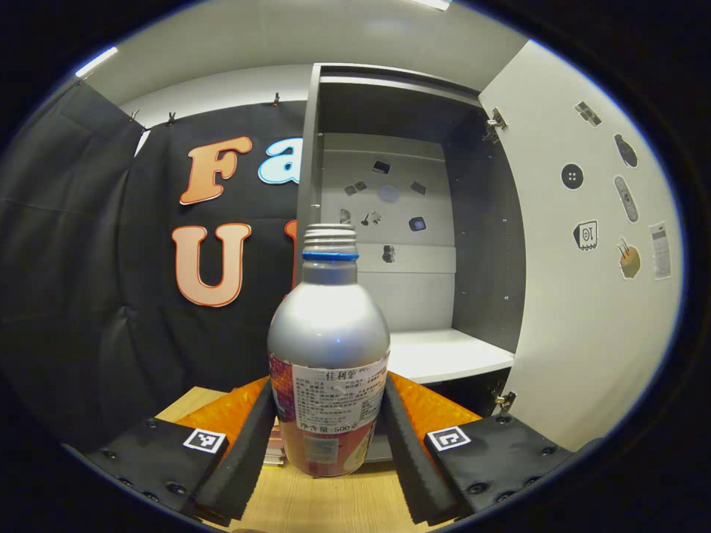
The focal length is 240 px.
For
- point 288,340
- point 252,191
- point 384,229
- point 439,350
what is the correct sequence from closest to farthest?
point 288,340, point 439,350, point 384,229, point 252,191

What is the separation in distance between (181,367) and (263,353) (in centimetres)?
37.7

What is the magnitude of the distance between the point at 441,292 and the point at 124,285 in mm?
1039

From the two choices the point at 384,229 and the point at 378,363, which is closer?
the point at 378,363

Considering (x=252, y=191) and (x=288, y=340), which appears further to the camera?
(x=252, y=191)

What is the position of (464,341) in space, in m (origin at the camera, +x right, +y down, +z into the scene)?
(0.237, 0.179, 0.449)

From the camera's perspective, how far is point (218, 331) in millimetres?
639

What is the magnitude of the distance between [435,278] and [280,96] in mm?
1062

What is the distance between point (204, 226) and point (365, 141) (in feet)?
1.92

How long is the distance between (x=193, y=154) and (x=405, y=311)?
0.98 m

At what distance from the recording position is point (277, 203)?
0.68 metres

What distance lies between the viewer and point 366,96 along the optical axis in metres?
0.38

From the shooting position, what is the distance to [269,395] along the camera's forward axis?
0.353ft

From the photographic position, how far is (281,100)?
76.6 cm

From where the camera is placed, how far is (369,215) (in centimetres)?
57.6

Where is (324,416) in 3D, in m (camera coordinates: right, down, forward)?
(-0.012, 0.079, 0.089)

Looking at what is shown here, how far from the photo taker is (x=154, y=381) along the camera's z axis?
0.55 meters

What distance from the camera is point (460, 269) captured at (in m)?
0.56

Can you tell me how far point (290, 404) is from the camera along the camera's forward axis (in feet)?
0.31

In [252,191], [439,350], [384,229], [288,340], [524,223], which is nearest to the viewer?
[288,340]

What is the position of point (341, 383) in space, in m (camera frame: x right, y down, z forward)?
(-0.004, 0.055, 0.087)

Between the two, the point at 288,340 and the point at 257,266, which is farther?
the point at 257,266

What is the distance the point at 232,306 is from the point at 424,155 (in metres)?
0.78
